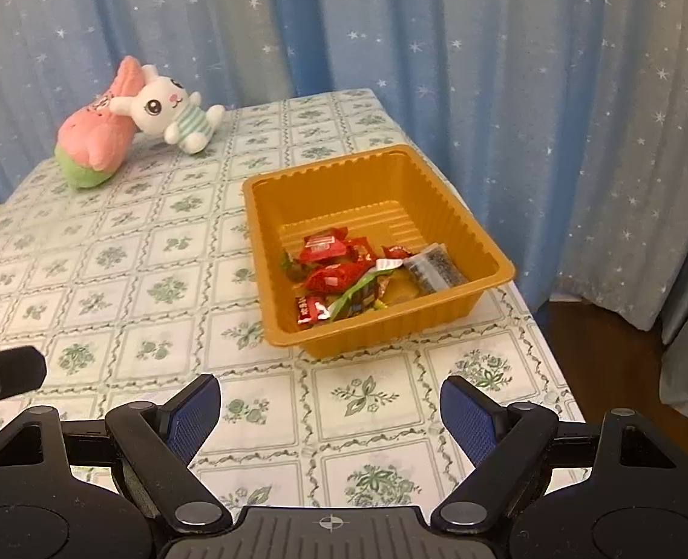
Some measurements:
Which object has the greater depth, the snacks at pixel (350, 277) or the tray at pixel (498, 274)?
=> the snacks
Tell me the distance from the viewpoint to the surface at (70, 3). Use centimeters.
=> roughly 82 centimeters
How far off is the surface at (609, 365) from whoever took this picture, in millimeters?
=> roughly 1210 millimeters
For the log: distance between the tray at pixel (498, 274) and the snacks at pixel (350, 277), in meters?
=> roughly 0.15 meters
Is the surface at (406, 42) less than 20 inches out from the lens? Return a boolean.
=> false
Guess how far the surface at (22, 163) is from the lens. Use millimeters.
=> roughly 1178 millimeters
